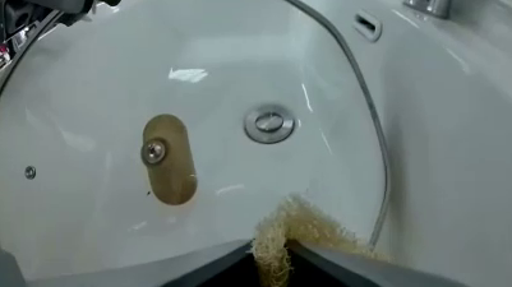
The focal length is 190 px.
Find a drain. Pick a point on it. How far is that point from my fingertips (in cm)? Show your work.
Where the fingertips would meet: pixel (264, 236), depth: about 10.7 cm
Drain: pixel (268, 124), depth: about 23.8 cm
Forward = object depth - fingertip depth = 23.8 - 10.7 = 13.1 cm
Right of the fingertips: about -0.3 cm
Down from the fingertips: about -7.9 cm
Straight-line distance = sqrt(forward^2 + right^2 + down^2) = sqrt(13.1^2 + (-0.3)^2 + (-7.9)^2) = 15.3 cm
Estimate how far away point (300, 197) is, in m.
0.17
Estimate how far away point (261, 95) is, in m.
0.28
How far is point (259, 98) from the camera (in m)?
0.27
